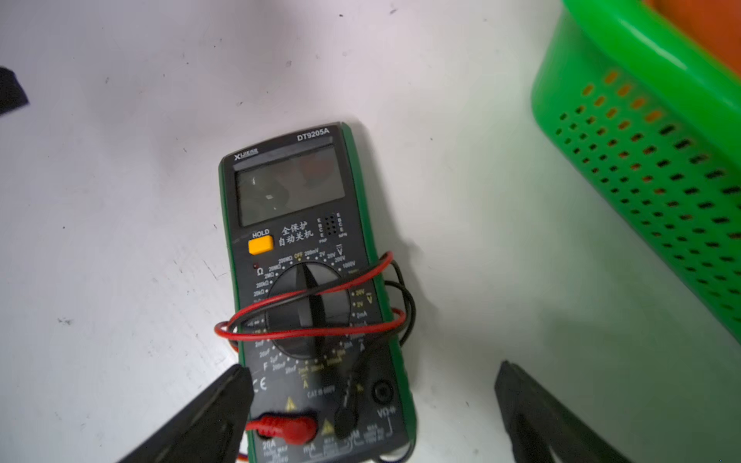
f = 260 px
Question: vertically in the picture, does the basket at (636, 102) go down or up to reach the black multimeter at (297, 222)?
[1] up
[2] down
Answer: 2

Question: is the black multimeter at (297, 222) left or right of the basket at (636, 102) in this picture?
[1] right
[2] left
Answer: 2

Question: If the gripper were moved 17 cm forward, would its fingertips pass beyond the black multimeter at (297, 222)?
[1] No
[2] Yes
Answer: 2

